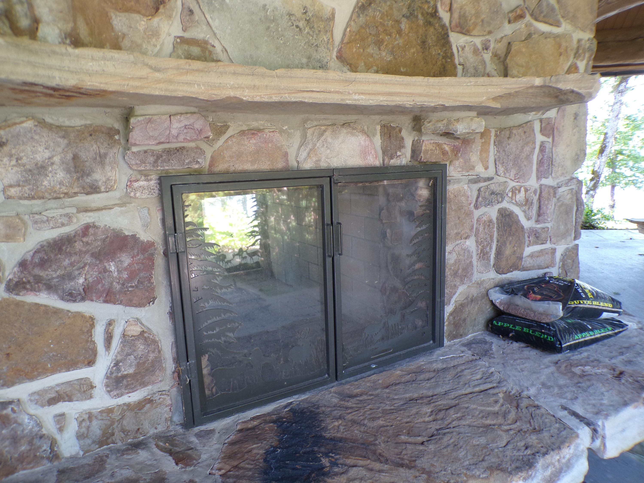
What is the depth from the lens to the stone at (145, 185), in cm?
120.8
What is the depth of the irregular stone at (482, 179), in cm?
186.3
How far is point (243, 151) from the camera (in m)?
1.482
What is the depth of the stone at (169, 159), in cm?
136.4
